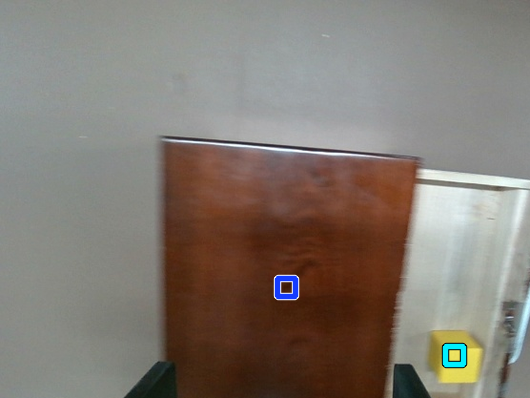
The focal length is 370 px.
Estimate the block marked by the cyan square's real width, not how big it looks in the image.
I'd estimate 0.070m.

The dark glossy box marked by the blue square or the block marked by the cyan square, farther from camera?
That would be the block.

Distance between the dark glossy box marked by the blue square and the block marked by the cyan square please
That's roughly 0.240m.

